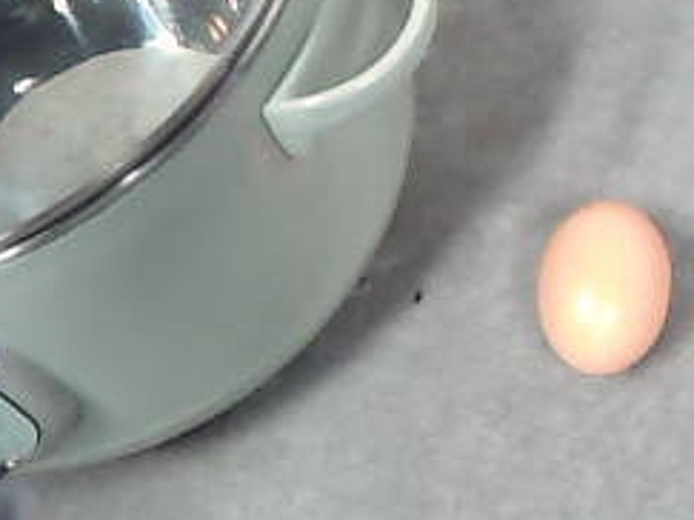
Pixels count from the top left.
**How wide is the egg where the fingers would close on it, in cm? Just the number.**
4.1

